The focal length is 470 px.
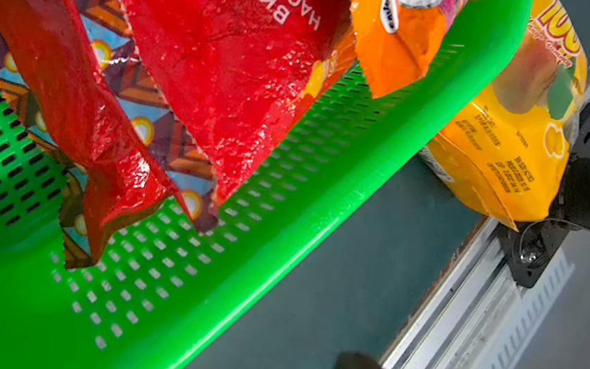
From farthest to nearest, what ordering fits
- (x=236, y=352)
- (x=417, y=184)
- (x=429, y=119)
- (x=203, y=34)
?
(x=417, y=184) > (x=236, y=352) > (x=429, y=119) > (x=203, y=34)

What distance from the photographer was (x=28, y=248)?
0.682ft

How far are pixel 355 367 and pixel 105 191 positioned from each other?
0.442 feet

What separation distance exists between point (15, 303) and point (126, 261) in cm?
5.0

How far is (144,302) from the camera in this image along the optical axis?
18.1cm

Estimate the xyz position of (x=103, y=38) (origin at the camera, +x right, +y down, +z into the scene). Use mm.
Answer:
(-57, -41, 131)

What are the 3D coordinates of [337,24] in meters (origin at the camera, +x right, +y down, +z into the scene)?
(0.017, -0.064, 0.206)

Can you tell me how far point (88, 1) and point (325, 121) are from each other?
14.9 centimetres

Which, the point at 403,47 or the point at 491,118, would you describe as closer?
the point at 403,47

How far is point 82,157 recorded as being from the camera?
0.188 metres

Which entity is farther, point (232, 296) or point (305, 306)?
point (305, 306)

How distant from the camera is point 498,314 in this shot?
0.512 meters

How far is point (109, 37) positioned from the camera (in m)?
0.132

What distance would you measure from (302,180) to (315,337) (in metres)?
0.175

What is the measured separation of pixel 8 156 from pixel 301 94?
141 mm

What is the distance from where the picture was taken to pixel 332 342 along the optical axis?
1.230 ft

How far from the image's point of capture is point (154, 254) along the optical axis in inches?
7.90

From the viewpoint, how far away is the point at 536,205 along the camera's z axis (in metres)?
0.391

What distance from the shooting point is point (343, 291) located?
1.238ft

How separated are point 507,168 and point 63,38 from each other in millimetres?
306

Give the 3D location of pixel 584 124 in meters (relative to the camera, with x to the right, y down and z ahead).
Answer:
(0.275, -0.063, 0.567)

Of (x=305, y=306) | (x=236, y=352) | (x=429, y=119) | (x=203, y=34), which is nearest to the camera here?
(x=203, y=34)

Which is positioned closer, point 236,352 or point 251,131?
point 251,131
